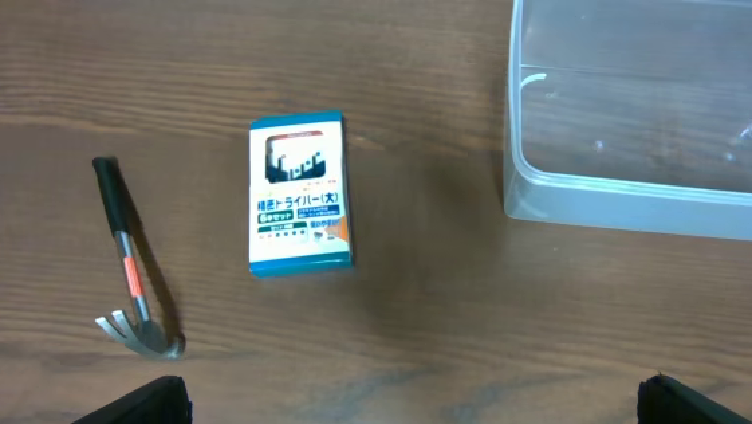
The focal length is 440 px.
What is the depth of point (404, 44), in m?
0.42
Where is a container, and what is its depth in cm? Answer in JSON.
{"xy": [680, 109], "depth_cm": 40.8}
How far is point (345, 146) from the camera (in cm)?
36.9
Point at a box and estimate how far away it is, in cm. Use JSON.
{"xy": [298, 183], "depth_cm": 34.8}
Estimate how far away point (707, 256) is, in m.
0.36
